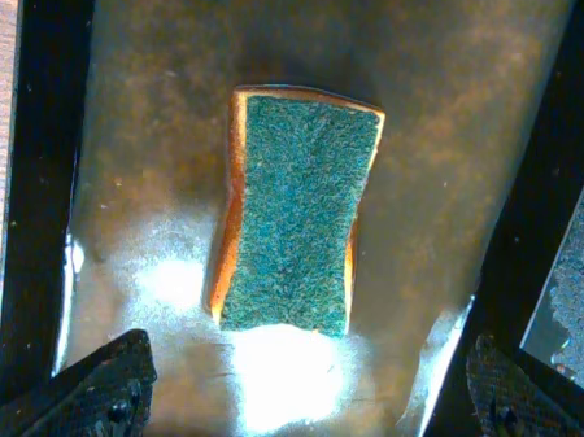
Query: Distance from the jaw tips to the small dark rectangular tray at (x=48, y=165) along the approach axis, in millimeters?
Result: In the pointing direction, the distance still to close between the jaws and the small dark rectangular tray at (x=48, y=165) is 69 mm.
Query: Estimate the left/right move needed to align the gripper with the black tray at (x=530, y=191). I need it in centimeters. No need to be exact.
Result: The left-right offset of the black tray at (x=530, y=191) with respect to the end effector is 9 cm to the right.
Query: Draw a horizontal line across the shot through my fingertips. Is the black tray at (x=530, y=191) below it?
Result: No.
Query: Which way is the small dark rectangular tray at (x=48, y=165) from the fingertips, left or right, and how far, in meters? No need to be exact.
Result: Laterally, the small dark rectangular tray at (x=48, y=165) lies away from the gripper tips by 0.09 m to the left.
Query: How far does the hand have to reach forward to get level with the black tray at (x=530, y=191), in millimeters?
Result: In the gripper's forward direction, the gap from the tips to the black tray at (x=530, y=191) measures 94 mm.
